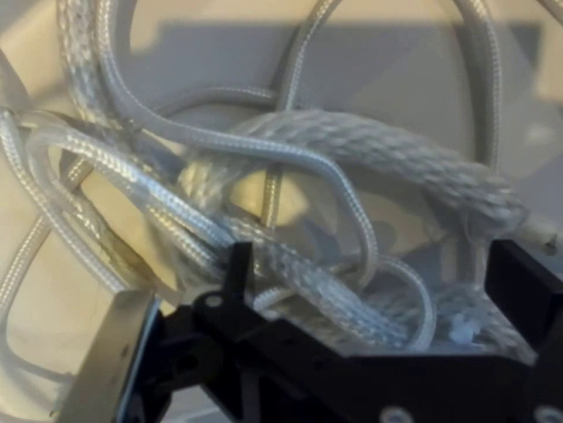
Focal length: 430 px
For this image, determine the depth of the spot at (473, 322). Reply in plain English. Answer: The camera is 0.178 m from the spot at (473, 322).
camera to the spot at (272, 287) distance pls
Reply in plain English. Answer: It's about 0.175 m away.
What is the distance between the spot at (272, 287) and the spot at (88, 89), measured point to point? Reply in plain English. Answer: Just about 0.102 m.
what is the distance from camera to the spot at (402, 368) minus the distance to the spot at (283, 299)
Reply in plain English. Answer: Close to -0.088 m.
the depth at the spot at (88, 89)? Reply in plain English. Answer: It's roughly 0.160 m from the lens.
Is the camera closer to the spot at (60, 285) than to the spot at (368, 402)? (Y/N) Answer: N.
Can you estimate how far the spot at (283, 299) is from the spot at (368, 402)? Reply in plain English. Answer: They're about 0.105 m apart.
